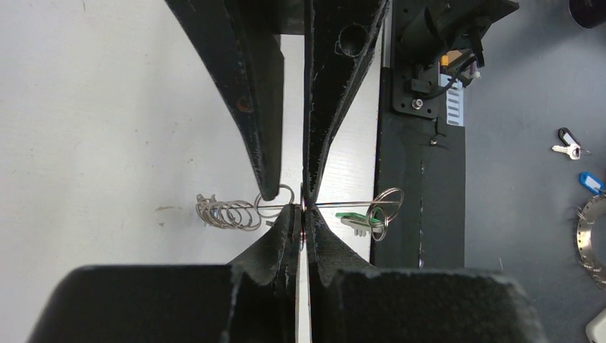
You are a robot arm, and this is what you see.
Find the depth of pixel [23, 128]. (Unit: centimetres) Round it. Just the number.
30
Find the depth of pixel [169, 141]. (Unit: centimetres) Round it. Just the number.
33
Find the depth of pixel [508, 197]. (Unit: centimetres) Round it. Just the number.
44
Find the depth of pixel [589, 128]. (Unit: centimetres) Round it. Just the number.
50
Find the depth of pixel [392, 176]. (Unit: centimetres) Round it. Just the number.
39
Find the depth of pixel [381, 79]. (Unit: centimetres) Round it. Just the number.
41
